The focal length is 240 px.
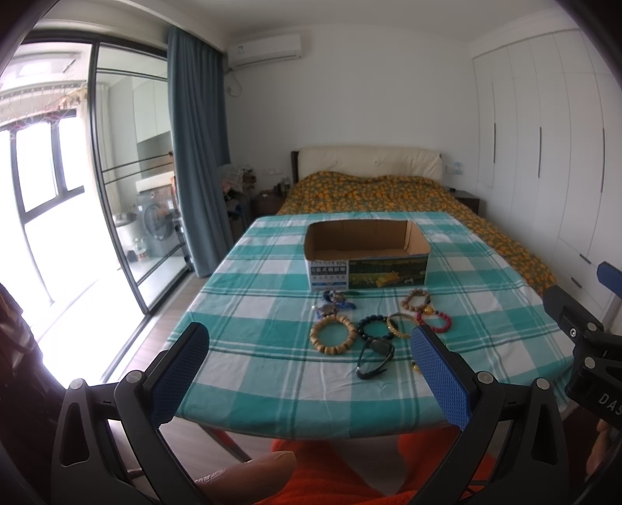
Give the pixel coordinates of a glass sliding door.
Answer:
(128, 175)

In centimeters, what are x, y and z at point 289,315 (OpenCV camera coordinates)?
(-4.0, 11.8, 47.7)

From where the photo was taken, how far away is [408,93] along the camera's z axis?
6.993 ft

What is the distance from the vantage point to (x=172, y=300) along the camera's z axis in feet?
5.972

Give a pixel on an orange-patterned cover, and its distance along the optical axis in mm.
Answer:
(389, 194), 2230 mm

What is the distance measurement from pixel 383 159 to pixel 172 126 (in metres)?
2.121

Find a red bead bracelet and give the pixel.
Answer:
(434,321)

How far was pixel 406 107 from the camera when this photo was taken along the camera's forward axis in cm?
222.0

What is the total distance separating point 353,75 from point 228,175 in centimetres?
184.5

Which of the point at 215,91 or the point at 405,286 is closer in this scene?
the point at 405,286

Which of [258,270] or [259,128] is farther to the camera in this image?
[259,128]

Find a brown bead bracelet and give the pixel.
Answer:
(416, 301)

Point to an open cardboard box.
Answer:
(367, 249)

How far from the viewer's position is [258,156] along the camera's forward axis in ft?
8.782

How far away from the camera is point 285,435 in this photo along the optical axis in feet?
0.869

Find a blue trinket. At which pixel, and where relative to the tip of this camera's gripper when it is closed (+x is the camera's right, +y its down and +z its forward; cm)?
(336, 301), offset (5.8, 5.6, 35.7)

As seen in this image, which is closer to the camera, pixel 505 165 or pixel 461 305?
pixel 461 305

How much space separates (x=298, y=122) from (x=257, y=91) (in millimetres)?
652

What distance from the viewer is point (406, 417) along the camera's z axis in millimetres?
257

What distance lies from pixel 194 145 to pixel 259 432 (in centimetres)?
203.6

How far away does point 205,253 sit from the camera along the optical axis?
203.9cm

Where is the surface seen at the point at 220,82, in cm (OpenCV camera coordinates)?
(-103.7, -205.2, 213.3)

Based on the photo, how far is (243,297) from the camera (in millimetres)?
542
